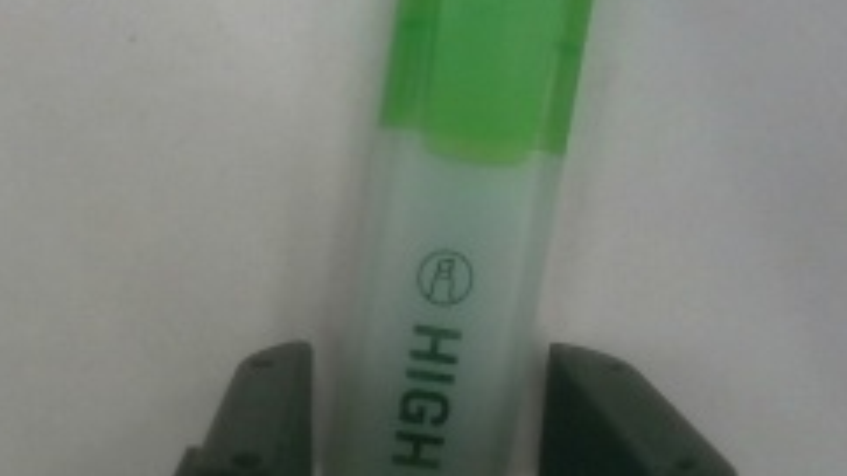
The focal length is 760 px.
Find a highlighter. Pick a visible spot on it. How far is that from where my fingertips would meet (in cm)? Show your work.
Where the fingertips would meet: at (419, 393), depth ≈ 11.2 cm
Highlighter: at (456, 313), depth ≈ 9.1 cm
Ahead = object depth − fingertip depth = 9.1 − 11.2 = -2.1 cm
Right of the fingertips ≈ 0.3 cm
Down from the fingertips ≈ -1.1 cm
Straight-line distance = √(ahead² + right² + down²) = √((-2.1)² + 0.3² + (-1.1)²) = 2.4 cm
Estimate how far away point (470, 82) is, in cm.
8.5
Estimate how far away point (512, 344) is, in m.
0.092
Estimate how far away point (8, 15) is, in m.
0.112
